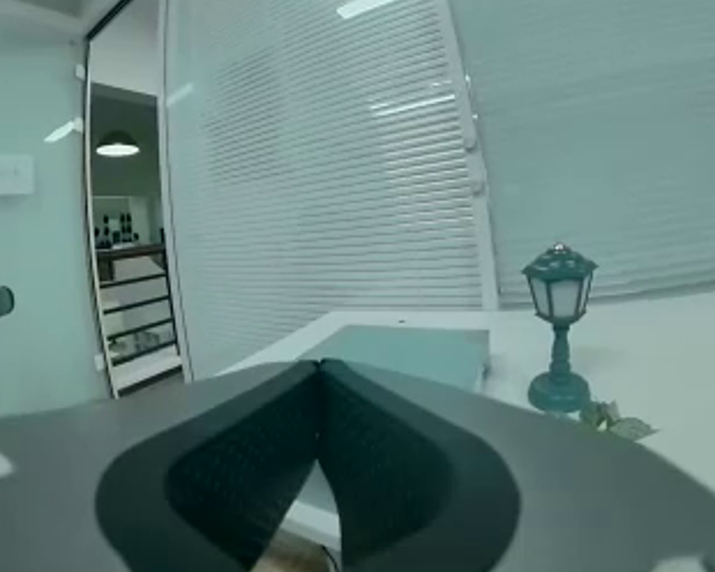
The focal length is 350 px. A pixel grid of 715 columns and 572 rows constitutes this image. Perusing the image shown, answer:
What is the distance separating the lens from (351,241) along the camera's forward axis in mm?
906

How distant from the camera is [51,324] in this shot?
5.016 ft

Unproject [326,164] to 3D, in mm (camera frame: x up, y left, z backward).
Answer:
(320, 81, -884)

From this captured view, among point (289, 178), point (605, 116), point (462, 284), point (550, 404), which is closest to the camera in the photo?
point (550, 404)

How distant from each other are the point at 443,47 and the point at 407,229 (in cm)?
44.7

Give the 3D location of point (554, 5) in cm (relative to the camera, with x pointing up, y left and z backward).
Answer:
(57.1, -45.6, -55.2)

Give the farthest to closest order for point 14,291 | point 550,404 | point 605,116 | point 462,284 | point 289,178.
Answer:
point 14,291 → point 289,178 → point 462,284 → point 605,116 → point 550,404

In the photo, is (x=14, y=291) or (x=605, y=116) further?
(x=14, y=291)

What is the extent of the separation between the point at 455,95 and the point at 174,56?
1.112 m

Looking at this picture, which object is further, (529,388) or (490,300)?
(490,300)

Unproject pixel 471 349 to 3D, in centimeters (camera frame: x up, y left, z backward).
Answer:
(-9.0, -15.5, -48.5)

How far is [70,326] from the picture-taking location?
161.9cm

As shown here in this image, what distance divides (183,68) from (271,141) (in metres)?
0.561

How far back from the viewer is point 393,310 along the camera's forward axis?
0.901 meters

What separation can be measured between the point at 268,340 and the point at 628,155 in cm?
106.6

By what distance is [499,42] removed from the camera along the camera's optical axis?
2.053ft

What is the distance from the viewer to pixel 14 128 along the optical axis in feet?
3.846

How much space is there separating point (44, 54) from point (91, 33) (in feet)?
0.986

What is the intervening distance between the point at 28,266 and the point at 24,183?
440 millimetres

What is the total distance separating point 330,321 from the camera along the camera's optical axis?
0.852m

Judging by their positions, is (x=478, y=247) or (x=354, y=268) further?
(x=354, y=268)

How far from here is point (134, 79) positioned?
181.9 cm

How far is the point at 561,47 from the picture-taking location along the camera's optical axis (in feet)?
1.899
